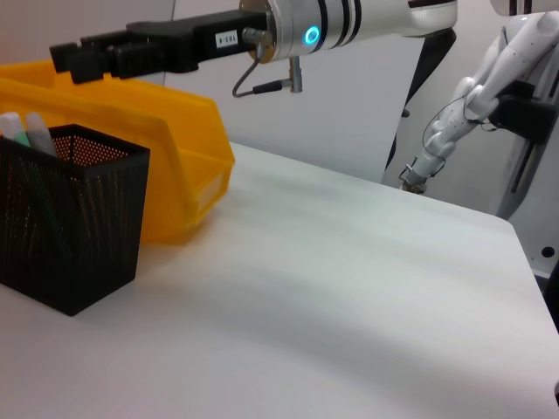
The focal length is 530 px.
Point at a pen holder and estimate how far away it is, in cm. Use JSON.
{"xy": [72, 207], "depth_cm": 34.4}
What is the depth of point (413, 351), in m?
0.423
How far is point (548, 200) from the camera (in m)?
2.047
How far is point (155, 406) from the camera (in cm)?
31.3
